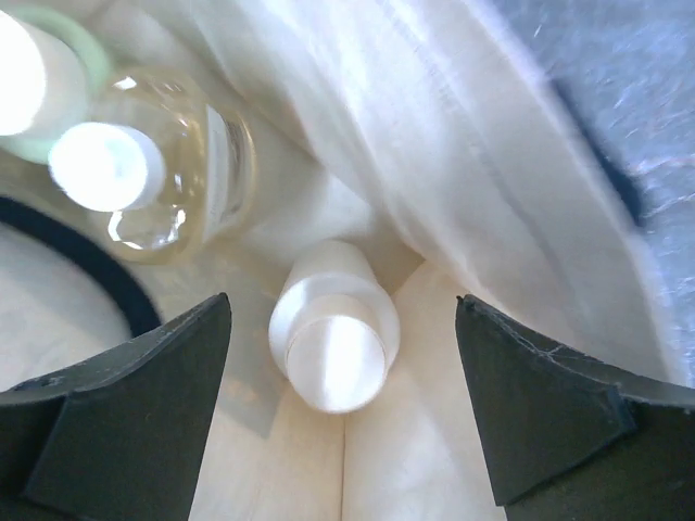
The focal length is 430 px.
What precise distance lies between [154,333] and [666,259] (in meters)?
0.395

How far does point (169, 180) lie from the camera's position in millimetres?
181

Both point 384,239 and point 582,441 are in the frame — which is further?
point 384,239

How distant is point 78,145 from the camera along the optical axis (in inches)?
5.55

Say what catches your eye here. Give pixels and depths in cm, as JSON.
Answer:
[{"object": "cream bottle", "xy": [331, 327], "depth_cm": 18.5}]

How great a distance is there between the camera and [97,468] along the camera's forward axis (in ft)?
0.230

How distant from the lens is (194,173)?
18.6 centimetres

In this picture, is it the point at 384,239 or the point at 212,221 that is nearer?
the point at 212,221

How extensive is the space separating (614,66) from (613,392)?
13.35 inches

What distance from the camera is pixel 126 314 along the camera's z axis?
21.4cm

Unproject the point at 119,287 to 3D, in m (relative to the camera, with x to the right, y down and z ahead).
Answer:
(-0.118, 0.013, 0.218)

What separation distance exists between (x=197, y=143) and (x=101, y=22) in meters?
0.198

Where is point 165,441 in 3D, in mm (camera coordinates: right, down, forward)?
(-42, 41, 96)

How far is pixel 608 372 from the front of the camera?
3.29 inches

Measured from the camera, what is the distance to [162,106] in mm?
178

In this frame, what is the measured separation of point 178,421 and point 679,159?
1.309ft

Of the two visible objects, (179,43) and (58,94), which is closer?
(58,94)

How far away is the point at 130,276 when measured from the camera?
223 mm
